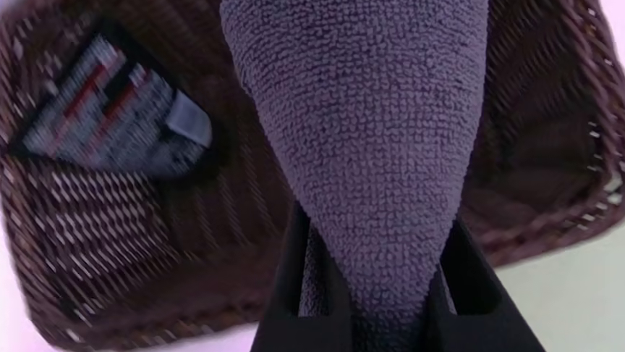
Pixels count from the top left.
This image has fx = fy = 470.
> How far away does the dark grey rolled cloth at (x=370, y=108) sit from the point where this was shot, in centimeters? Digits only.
8.4
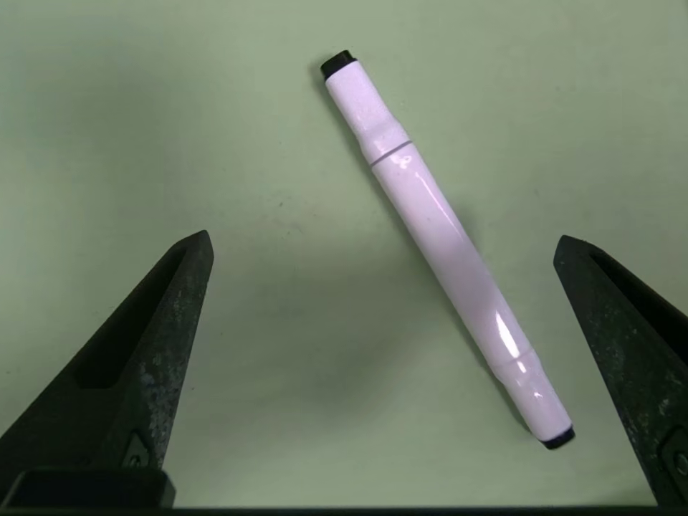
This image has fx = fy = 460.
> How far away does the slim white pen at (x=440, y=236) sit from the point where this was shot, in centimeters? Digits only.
15.1
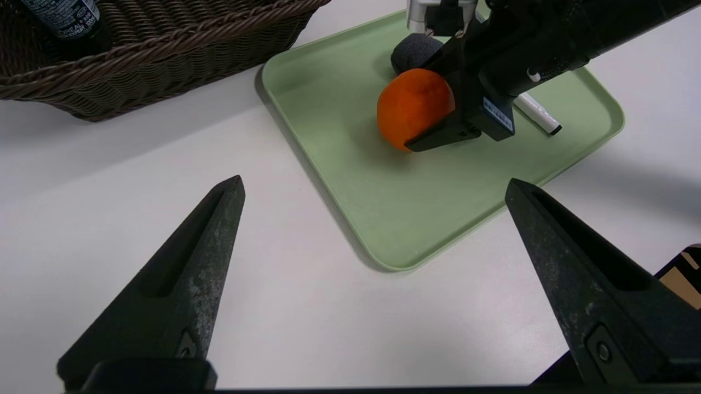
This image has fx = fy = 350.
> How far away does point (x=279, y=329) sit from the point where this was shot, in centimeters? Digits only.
29.8
